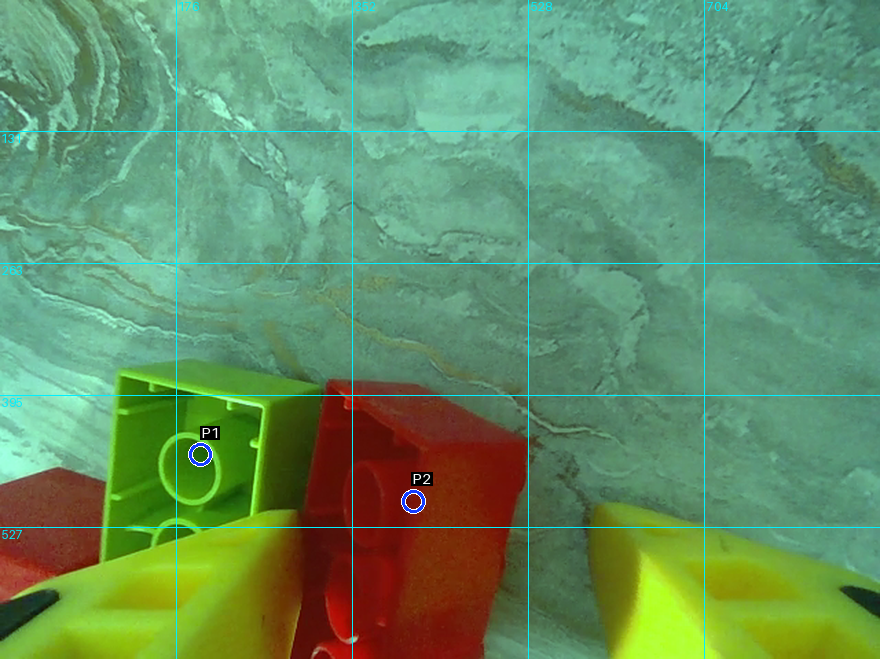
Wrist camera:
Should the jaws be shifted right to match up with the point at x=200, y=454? No.
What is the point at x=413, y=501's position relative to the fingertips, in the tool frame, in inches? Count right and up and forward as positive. -0.2, 0.7, -0.4
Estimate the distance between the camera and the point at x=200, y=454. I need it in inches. 3.9
